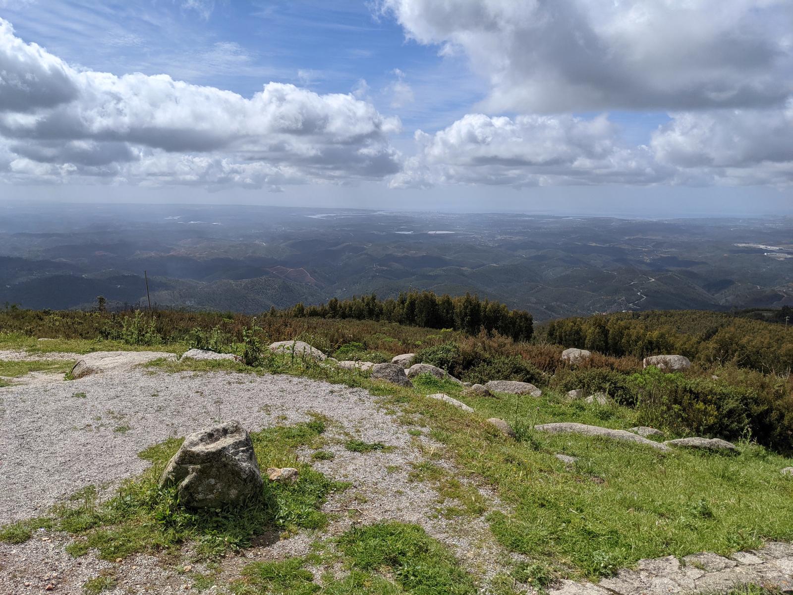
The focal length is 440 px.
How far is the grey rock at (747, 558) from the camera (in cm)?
479.3
